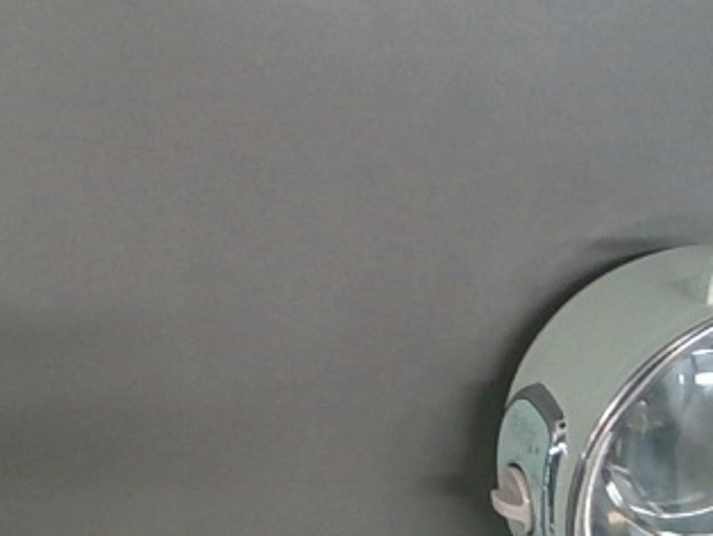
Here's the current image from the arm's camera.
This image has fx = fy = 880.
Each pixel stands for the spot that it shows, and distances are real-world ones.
If I drew a straight line from the point at 348,332 to the point at 355,430, how long would it be? Tell me briefly.
Estimated: 6.8 centimeters.
From the camera's point of view, is the point at 101,453 more than 39 centimeters away? (yes/no)
Yes.
Distance of the point at 28,373 from the lens? Tell me briefly.
Around 55.6 centimeters.
What is the depth value of the point at 348,332? Tell me briefly.
58.0 centimeters from the camera.
Guess how far the point at 707,450 is from the lens. Answer in a sentence.
It's 59.7 centimeters away.
Camera-wise, the point at 355,430 or the point at 636,305, which is closer? Answer in a sentence.
The point at 636,305 is the nearer one.
camera to the point at 466,253 distance pls
Tell me briefly.
About 57.9 centimeters from the camera.
